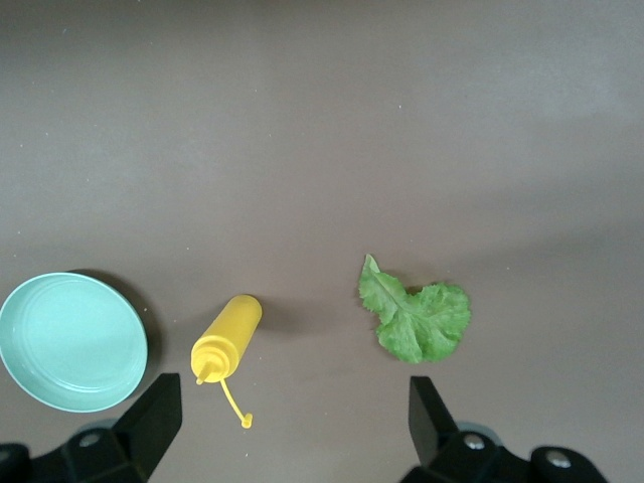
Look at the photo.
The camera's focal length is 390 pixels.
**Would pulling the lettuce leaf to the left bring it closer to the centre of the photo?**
Yes

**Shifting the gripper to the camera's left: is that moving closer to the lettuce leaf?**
No

